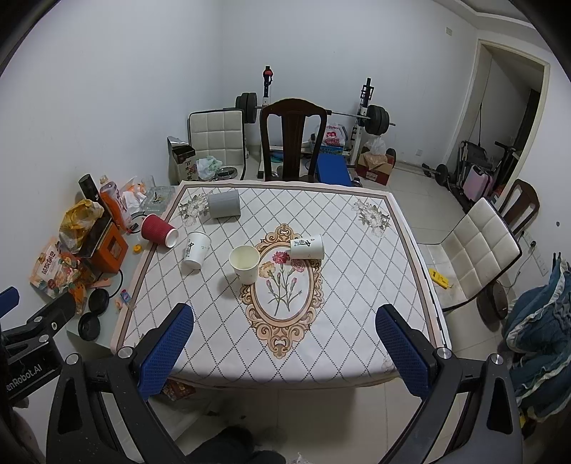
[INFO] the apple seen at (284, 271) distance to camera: Not visible.
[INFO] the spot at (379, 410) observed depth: 32 in.
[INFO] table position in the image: (357, 286)
